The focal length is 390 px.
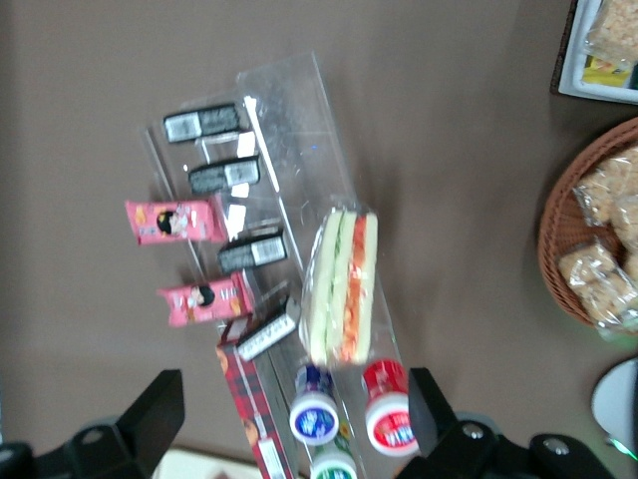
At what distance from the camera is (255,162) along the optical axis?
0.379 m

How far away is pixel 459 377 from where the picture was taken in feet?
1.969

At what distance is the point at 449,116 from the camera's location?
50.2cm

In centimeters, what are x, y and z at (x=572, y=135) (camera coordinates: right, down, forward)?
(33.0, -13.9, 50.4)

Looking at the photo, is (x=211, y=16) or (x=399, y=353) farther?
(x=399, y=353)

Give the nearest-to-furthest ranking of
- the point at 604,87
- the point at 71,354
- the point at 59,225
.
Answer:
the point at 604,87 → the point at 59,225 → the point at 71,354

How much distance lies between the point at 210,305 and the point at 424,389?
0.423m

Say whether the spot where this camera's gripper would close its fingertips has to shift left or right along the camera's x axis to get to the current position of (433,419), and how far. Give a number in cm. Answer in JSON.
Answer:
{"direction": "right", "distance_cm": 4.0}

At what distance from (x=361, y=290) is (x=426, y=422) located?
223mm

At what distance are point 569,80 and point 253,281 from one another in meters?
0.473

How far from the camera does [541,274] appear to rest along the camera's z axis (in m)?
0.555

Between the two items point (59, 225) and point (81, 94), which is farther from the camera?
point (59, 225)

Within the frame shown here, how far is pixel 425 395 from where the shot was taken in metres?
0.116

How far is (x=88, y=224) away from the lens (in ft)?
1.792

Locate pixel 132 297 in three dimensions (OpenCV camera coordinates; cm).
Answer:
(-28.7, 8.7, 57.4)

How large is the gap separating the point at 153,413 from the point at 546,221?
0.500 m

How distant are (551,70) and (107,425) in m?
0.582

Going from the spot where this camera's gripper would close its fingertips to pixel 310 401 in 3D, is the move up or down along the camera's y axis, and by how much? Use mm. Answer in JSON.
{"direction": "down", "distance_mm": 123}

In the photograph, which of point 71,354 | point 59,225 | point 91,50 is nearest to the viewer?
point 91,50

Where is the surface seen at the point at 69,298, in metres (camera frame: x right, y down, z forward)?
(-0.384, 0.089, 0.576)

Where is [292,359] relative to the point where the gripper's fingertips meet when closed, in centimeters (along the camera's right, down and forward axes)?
(-3.6, 12.3, 41.1)

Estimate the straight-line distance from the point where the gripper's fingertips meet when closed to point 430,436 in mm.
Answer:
61

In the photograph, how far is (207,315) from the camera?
506 millimetres

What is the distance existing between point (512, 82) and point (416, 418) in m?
0.496

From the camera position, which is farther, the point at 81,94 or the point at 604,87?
the point at 81,94

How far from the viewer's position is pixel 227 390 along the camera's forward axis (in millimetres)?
610

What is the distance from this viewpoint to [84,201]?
1.764 ft
